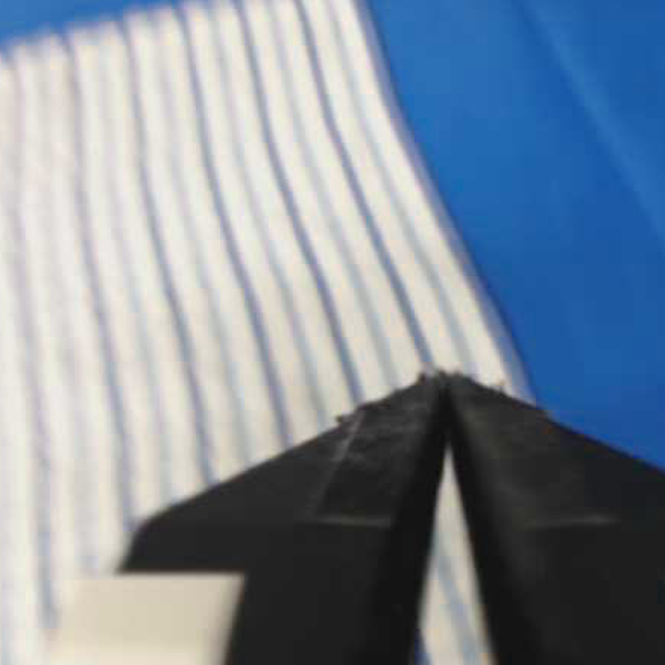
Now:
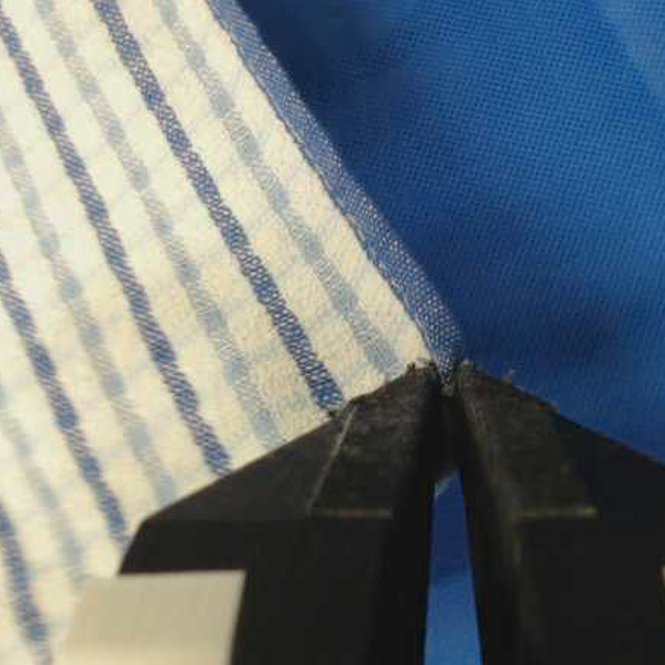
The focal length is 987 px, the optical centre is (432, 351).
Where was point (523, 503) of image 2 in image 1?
on the gripper
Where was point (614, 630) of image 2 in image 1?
on the gripper
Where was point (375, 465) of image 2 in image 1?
on the gripper
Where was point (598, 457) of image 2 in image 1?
on the gripper
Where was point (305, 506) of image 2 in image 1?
on the gripper
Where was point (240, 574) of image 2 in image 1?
on the gripper
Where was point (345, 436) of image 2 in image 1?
on the gripper
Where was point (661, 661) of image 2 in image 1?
on the gripper
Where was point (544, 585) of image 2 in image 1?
on the gripper
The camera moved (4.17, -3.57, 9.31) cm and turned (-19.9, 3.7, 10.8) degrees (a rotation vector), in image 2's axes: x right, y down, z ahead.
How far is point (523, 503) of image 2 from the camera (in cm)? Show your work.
Match in image 1: it moves with the camera, so can't triangulate
Estimated depth ≈ 9.3 cm
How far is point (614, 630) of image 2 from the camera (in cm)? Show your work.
Match in image 1: it moves with the camera, so can't triangulate
Estimated depth ≈ 7.7 cm
